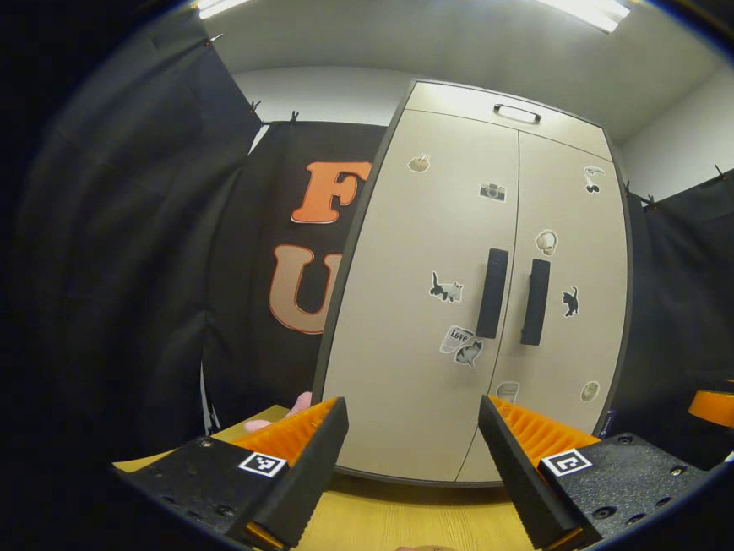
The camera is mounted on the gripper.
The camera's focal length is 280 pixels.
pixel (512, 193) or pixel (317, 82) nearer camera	pixel (512, 193)
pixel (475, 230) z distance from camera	39.4cm
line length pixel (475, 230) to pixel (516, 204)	9.7cm
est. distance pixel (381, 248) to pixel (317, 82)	170.5cm
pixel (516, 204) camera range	39.0cm
